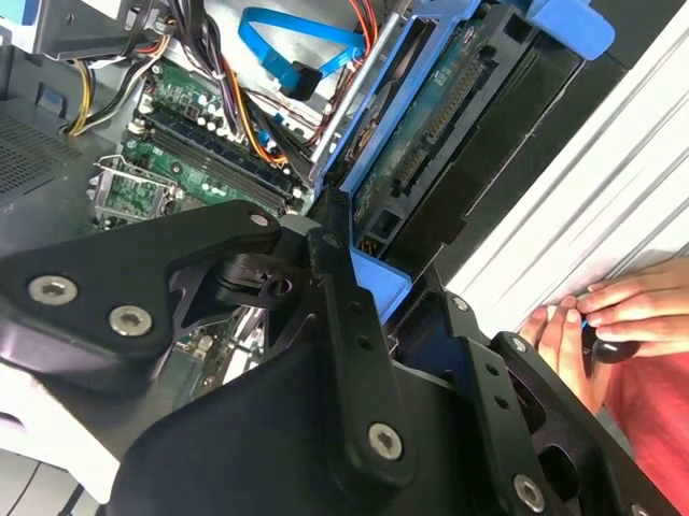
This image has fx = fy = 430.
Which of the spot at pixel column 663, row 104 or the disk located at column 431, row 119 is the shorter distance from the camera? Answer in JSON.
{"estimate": "disk located at column 431, row 119"}

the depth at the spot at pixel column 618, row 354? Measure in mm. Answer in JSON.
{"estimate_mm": 425}

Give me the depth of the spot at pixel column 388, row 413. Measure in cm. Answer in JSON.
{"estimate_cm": 7.0}

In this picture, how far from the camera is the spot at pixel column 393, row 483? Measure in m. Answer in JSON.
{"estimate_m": 0.060}

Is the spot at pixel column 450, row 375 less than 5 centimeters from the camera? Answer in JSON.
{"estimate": false}

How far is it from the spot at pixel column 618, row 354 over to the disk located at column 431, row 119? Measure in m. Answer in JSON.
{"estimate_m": 0.419}

